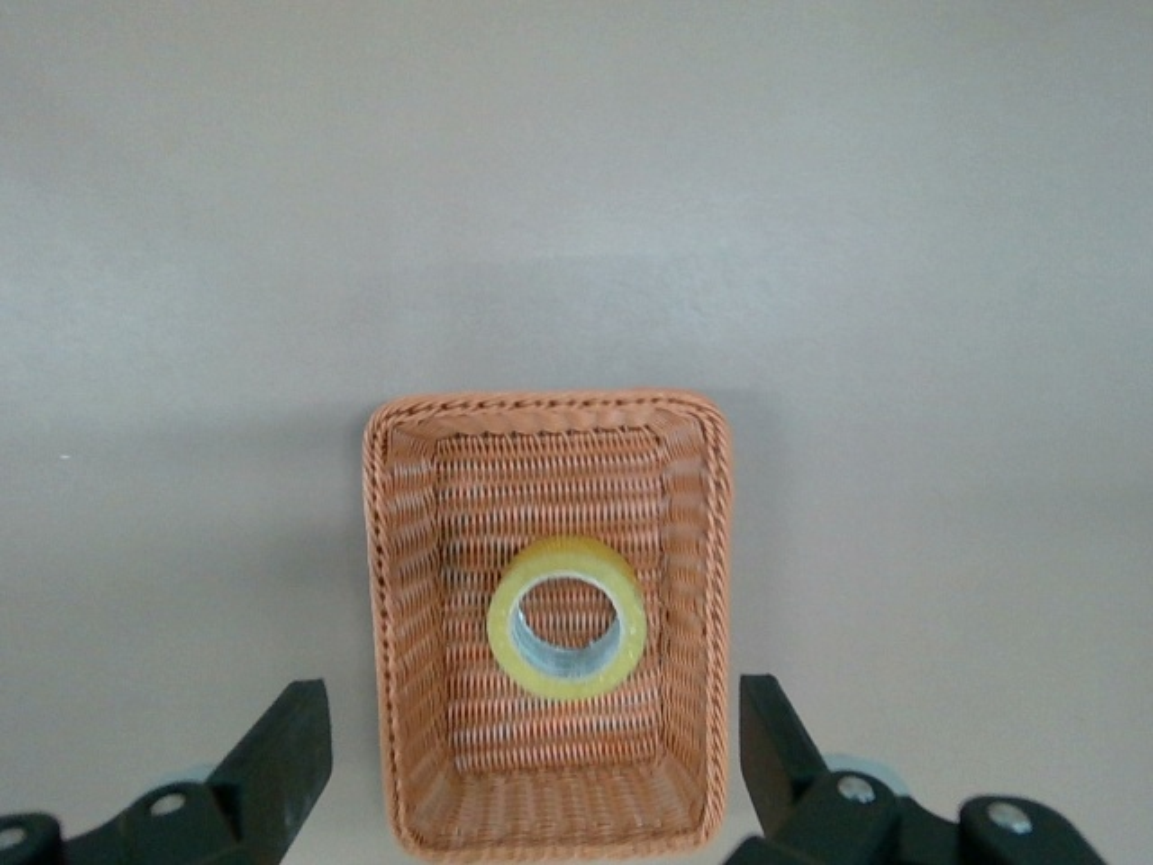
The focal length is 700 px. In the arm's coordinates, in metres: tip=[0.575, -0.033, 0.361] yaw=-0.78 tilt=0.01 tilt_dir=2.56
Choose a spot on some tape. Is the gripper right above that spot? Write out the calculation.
Tape: pixel (566, 620)
Where the gripper would land: (565, 459)
Offset right in the picture: about -0.001 m
Offset up in the picture: about -0.127 m
Picture right, in the arm's axes = (cos(yaw), sin(yaw)) = (cos(-0.78), sin(-0.78)) = (0.711, -0.703)
Picture up, in the arm's axes = (-sin(yaw), cos(yaw)) = (0.703, 0.711)
Move = offset right * picture right + offset up * picture up = -0.001 * (0.711, -0.703) + (-0.127) * (0.703, 0.711) = (-0.090, -0.090) m
Goal = tip + move = (0.575, -0.033) + (-0.090, -0.090) = (0.485, -0.123) m
Distance to move = sqrt((-0.090)^2 + (-0.090)^2) = 0.127 m
Lined up (within 0.02 m)? 0.127 >= 0.02, so no
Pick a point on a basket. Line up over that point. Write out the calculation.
Basket: pixel (406, 631)
Where the gripper would land: (565, 459)
Offset right in the picture: about -0.116 m
Offset up in the picture: about -0.117 m
Picture right, in the arm's axes = (cos(yaw), sin(yaw)) = (cos(-0.78), sin(-0.78)) = (0.711, -0.703)
Picture up, in the arm's axes = (-sin(yaw), cos(yaw)) = (0.703, 0.711)
Move = offset right * picture right + offset up * picture up = -0.116 * (0.711, -0.703) + (-0.117) * (0.703, 0.711) = (-0.165, -0.002) m
Goal = tip + move = (0.575, -0.033) + (-0.165, -0.002) = (0.410, -0.035) m
Distance to move = sqrt((-0.165)^2 + (-0.002)^2) = 0.165 m
Lined up to begin with (within 0.02 m)? 0.165 >= 0.02, so no
